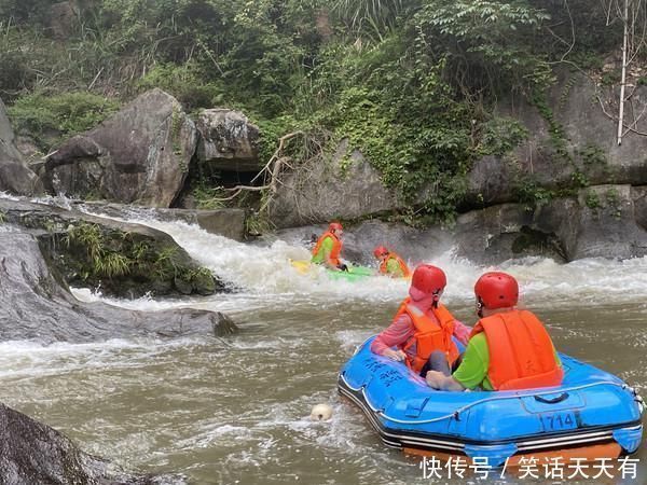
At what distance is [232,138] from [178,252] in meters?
4.02

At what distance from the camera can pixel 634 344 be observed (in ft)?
18.2

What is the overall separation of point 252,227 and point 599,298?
19.8 feet

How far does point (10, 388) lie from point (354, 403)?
2543mm

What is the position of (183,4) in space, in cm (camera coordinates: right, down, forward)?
(-320, -545, 1513)

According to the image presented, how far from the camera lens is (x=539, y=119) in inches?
464

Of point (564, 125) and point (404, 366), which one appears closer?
point (404, 366)

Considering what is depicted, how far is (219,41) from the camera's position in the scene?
1518 centimetres

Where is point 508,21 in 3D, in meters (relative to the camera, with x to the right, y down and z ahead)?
(3.07, -3.68, 10.98)

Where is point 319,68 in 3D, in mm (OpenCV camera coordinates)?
(-81, -3721, 14117)

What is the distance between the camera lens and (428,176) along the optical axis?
1152 centimetres

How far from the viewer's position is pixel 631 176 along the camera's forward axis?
1113 cm

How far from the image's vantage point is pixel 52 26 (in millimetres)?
17891

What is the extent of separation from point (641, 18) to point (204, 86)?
8608mm

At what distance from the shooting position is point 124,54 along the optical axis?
16328 mm

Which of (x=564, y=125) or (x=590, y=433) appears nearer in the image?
(x=590, y=433)

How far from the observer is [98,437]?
3.93 metres

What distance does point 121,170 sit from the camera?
12.4m

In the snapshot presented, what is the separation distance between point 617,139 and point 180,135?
25.5 ft

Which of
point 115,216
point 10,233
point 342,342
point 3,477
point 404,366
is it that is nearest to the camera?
point 3,477

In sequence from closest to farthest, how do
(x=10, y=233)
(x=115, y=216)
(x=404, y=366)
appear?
(x=404, y=366)
(x=10, y=233)
(x=115, y=216)

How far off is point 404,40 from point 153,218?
5507 mm

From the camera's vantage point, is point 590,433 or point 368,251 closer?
point 590,433
